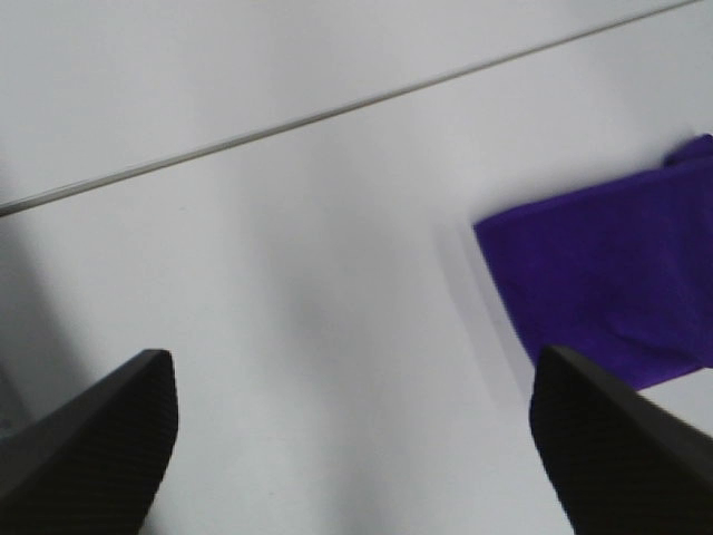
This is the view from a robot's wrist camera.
**Which one's nearer, the point at column 646, row 401 or the point at column 408, row 195?**
The point at column 646, row 401

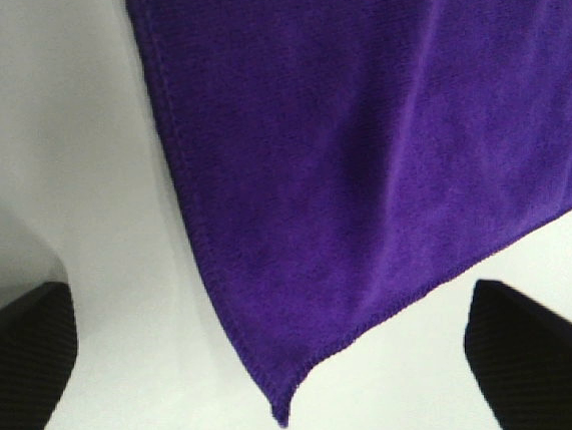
**Which one's nearer, the point at column 498, row 165 or the point at column 61, row 314?**
The point at column 61, row 314

